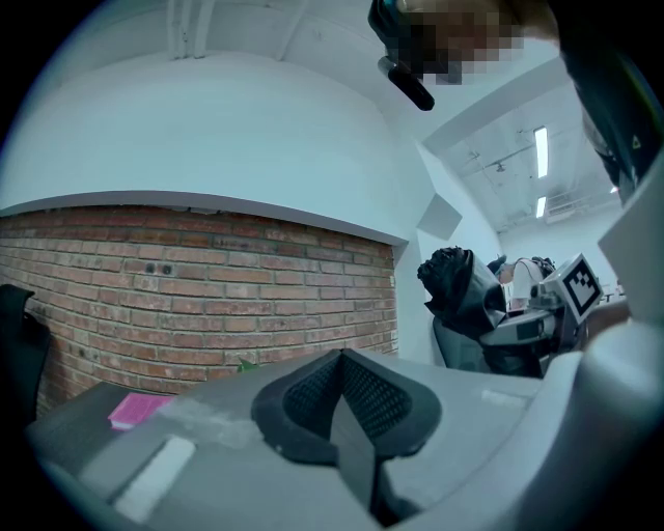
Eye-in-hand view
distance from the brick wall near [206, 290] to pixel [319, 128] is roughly 0.900 metres
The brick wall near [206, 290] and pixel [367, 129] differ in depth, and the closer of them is the brick wall near [206, 290].
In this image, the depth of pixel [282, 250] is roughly 0.603 metres.
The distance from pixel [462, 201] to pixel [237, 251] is 2.489 metres.
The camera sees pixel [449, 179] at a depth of 0.896 metres.
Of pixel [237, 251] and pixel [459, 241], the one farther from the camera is pixel [459, 241].
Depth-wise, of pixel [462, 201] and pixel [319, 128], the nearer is pixel [319, 128].
